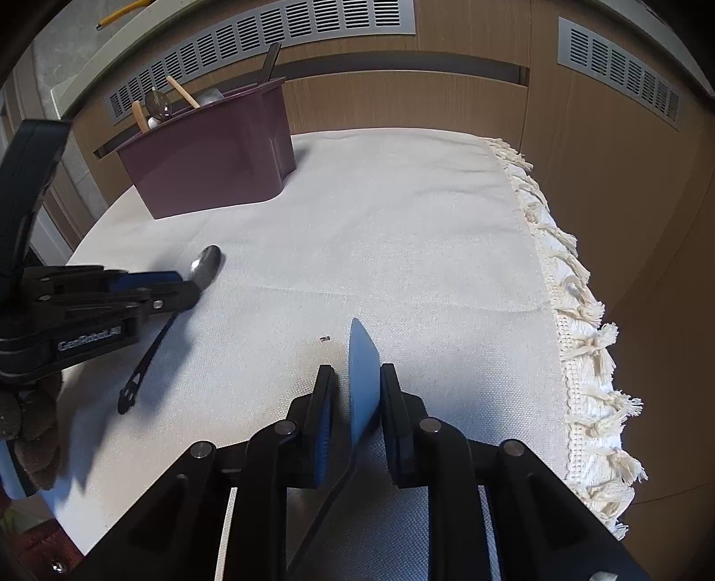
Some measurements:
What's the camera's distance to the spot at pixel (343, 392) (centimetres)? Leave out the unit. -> 12.0
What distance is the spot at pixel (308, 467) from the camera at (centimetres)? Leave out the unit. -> 6.4
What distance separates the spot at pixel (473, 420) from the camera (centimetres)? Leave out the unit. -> 10.5
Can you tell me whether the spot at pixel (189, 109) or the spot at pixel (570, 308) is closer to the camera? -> spot at pixel (570, 308)
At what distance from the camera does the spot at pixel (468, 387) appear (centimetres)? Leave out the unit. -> 11.6
